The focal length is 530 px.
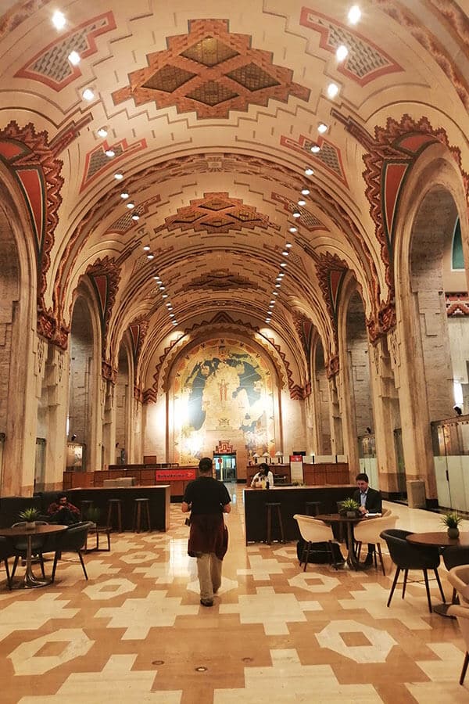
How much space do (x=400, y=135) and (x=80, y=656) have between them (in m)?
9.45

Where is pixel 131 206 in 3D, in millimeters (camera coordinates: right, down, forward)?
(-2747, -3875, 14211)

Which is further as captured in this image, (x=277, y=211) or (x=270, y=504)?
(x=277, y=211)

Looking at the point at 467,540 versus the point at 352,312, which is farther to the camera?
the point at 352,312

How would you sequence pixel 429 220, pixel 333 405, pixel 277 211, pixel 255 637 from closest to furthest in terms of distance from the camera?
pixel 255 637, pixel 429 220, pixel 277 211, pixel 333 405

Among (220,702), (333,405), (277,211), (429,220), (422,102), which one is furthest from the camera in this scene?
(333,405)

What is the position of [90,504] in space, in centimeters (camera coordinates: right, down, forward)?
(-282, 299, 1040)

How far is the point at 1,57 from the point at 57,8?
3.46ft

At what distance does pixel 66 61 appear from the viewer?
8.66 m

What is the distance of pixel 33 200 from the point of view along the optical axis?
11.0 m

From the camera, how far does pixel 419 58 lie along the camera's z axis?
298 inches

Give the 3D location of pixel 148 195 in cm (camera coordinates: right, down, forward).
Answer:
(-235, -428, 1459)

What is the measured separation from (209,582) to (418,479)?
7.50 m

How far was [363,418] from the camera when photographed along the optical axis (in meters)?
17.8

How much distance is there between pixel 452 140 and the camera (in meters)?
8.09

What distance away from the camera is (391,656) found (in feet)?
11.7

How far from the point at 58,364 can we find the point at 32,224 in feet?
12.1

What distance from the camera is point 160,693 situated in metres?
3.11

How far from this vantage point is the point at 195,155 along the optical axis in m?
12.9

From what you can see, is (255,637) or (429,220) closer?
(255,637)

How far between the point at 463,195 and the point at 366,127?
223 centimetres

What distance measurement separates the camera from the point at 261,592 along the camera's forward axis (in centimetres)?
541

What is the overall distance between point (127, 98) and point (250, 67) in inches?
95.2
